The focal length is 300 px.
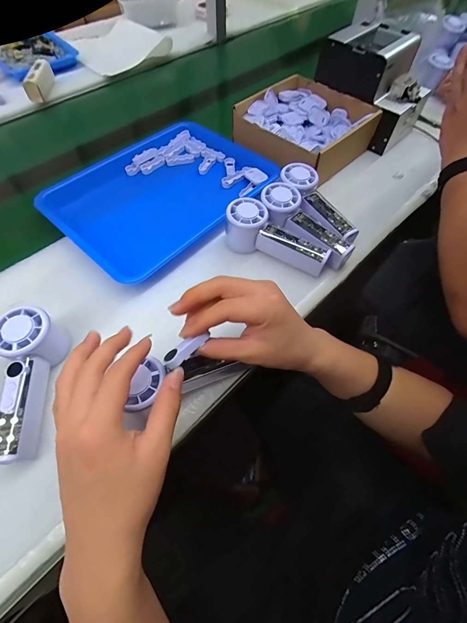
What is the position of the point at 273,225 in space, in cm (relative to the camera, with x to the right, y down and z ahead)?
(5.7, -12.2, 42.2)

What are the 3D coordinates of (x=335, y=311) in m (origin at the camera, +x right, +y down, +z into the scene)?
(0.213, 0.000, 0.623)

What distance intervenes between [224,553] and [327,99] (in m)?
0.791

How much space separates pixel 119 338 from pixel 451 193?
0.432 meters

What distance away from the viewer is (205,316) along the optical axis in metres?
0.270

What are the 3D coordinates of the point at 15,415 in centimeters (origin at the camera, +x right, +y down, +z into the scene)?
(-20.9, 10.0, 28.5)

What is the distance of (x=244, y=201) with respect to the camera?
0.421 m

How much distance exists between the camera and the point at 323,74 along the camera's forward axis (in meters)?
0.572

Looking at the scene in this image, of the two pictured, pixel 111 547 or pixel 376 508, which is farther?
pixel 376 508

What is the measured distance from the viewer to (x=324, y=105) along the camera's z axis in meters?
0.583

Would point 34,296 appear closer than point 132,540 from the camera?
No

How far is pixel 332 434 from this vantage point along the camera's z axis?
52.4cm

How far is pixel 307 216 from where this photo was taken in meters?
0.433

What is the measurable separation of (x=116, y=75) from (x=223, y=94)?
0.386 metres

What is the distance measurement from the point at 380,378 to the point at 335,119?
516 mm

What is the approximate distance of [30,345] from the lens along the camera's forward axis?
0.305 m

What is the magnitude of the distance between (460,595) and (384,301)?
0.425 m

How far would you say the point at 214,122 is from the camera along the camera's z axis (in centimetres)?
107.6

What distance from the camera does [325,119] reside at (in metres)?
0.583

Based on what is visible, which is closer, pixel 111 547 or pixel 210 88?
pixel 111 547

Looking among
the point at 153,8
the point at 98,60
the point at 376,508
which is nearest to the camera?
the point at 376,508

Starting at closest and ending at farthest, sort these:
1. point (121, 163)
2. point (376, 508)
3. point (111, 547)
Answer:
point (111, 547) → point (376, 508) → point (121, 163)

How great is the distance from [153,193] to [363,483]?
0.609 m
